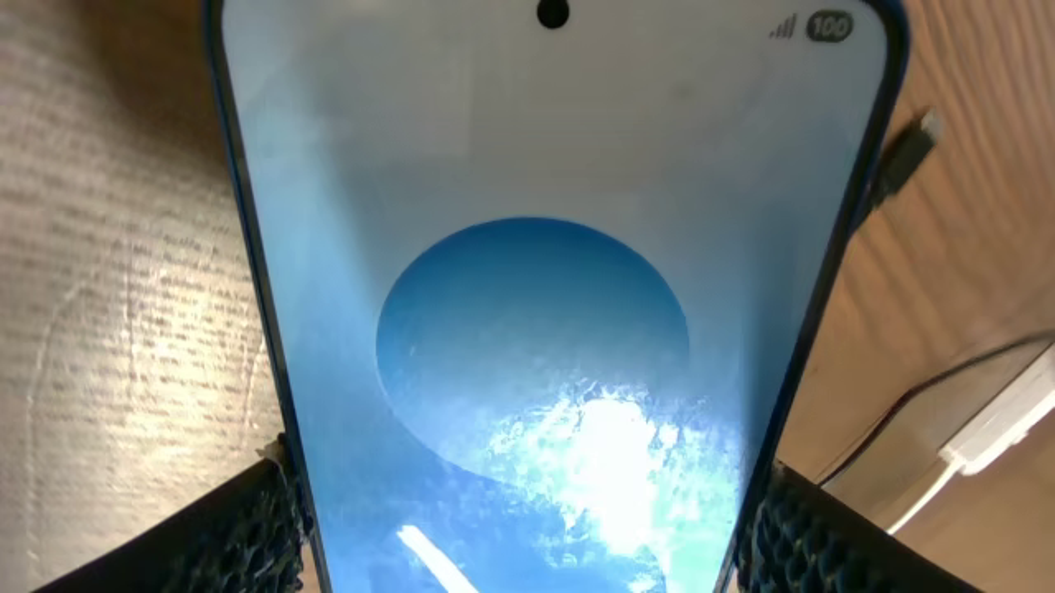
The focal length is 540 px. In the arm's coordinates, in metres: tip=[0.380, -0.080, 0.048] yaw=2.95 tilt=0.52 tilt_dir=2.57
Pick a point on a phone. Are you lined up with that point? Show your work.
Phone: at (551, 178)
Where the gripper would land: (526, 486)
Gap right in the picture ≈ 0.004 m
Gap up in the picture ≈ 0.058 m
Picture right, in the arm's axes = (cos(yaw), sin(yaw)) = (cos(2.95), sin(2.95)) = (-0.982, 0.190)
Picture up, in the arm's axes = (-sin(yaw), cos(yaw)) = (-0.190, -0.982)
Move = gap right * picture right + gap up * picture up = 0.004 * (-0.982, 0.190) + 0.058 * (-0.190, -0.982) = (-0.015, -0.056) m
Target = tip + move = (0.380, -0.080) + (-0.015, -0.056) = (0.365, -0.136) m
Length of the move = sqrt((-0.015)^2 + (-0.056)^2) = 0.058 m
Lined up (within 0.02 m)? 0.058 >= 0.02, so no
